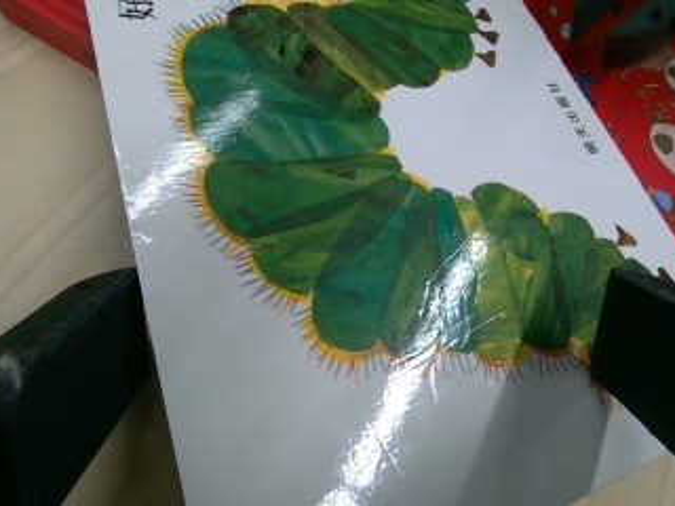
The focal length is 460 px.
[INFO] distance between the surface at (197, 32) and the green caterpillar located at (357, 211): 5.5 cm
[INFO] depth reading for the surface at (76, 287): 7.5 cm
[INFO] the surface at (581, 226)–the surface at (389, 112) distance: 5.0 cm
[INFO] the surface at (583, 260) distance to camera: 10.0 cm
